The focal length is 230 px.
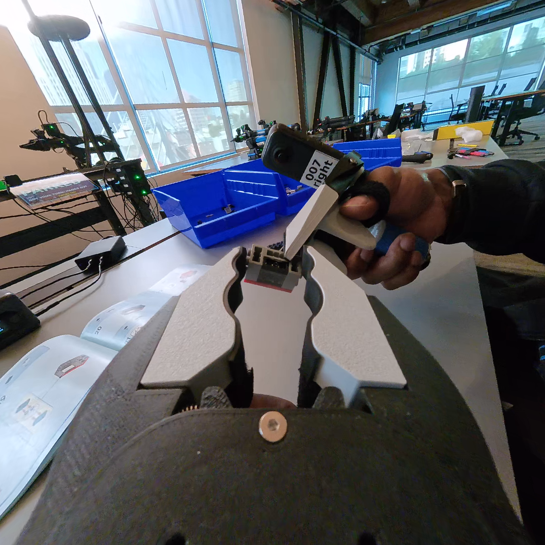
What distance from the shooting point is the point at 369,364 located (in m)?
0.067

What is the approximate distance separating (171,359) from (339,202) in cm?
16.0

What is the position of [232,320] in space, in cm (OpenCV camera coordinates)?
(-1.4, 1.7, 8.2)

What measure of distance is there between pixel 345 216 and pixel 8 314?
431 mm

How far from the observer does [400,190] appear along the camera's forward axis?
192 millimetres

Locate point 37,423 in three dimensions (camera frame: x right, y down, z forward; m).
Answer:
(-0.192, 0.123, 0.187)

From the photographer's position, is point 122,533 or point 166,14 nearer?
point 122,533

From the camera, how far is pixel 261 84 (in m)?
4.060

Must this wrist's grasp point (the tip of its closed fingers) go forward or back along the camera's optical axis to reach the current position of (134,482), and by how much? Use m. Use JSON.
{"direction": "back", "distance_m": 0.110}

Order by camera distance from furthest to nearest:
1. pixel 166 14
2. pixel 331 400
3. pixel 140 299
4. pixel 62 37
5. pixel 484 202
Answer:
1. pixel 166 14
2. pixel 62 37
3. pixel 140 299
4. pixel 484 202
5. pixel 331 400

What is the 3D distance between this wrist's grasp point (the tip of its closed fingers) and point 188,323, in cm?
8.5

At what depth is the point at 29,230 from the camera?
167.3 centimetres

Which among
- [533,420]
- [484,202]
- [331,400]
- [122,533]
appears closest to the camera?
[122,533]

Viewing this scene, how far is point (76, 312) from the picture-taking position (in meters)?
0.347

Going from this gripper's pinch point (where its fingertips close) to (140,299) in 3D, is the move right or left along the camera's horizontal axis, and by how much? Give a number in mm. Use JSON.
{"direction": "left", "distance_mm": 193}

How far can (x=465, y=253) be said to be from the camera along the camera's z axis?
1.027 feet

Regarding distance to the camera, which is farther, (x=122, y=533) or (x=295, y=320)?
(x=295, y=320)

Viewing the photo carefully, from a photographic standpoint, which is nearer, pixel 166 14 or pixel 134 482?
pixel 134 482

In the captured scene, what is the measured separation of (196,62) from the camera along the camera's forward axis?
3091mm

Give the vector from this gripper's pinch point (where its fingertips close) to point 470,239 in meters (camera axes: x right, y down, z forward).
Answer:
(0.207, -0.018, 0.087)

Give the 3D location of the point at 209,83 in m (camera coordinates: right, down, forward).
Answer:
(-0.914, -2.725, 3.294)

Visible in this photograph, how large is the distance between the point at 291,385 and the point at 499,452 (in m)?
0.134

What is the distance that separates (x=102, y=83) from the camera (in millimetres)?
2273

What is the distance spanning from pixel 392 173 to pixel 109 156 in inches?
111.96

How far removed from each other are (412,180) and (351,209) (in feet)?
0.230

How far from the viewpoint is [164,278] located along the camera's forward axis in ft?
1.289

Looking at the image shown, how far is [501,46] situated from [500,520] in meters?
8.373
